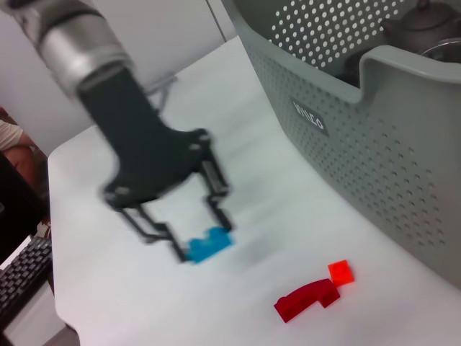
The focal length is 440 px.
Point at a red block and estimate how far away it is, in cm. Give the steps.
Position in the image: (341, 274)
Endpoints: (330, 276), (351, 270)
Apparent span = sqrt((351 - 330)**2 + (276 - 270)**2) = 22 px
Real span ~ 1.6 cm
Depth = focal length * real span / apparent span = 440 * 1.6 / 22 = 32.0 cm
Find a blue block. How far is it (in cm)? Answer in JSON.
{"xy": [202, 249], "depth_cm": 34.4}
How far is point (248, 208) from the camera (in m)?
0.44
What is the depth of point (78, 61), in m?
0.30
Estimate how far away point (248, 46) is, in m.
0.40
